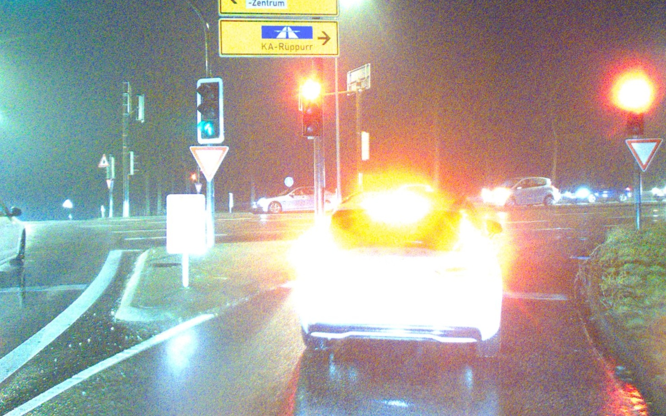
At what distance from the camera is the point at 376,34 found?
1559cm

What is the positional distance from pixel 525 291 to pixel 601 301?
1.70 meters

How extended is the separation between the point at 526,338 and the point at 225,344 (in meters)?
3.01

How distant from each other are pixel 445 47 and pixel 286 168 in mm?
13897

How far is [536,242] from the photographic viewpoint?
17.7 meters

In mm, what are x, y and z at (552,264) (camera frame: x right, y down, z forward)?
(4127, 1014, 13723)

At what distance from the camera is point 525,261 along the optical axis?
13994 mm

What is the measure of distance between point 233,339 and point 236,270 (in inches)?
194

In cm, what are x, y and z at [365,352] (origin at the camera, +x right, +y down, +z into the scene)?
(26, 109, 589)

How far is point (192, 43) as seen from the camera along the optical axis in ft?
50.1

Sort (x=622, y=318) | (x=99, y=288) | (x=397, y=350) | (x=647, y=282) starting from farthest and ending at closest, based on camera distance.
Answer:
(x=99, y=288) → (x=647, y=282) → (x=622, y=318) → (x=397, y=350)

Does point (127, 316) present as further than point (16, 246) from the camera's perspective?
No

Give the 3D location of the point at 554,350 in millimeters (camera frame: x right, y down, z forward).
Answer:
(2086, 1283, 6880)

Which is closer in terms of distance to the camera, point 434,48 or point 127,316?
point 127,316

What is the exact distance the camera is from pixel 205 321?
8.42 metres

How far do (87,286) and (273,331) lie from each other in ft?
15.4

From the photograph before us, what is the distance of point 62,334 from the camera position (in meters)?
7.84

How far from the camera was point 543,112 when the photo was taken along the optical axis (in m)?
56.4

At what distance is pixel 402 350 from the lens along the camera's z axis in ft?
19.1

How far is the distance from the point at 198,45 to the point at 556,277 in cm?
833

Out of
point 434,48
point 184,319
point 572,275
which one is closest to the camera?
point 184,319

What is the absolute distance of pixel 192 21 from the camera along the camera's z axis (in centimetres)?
1522

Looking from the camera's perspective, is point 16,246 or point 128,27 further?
point 16,246
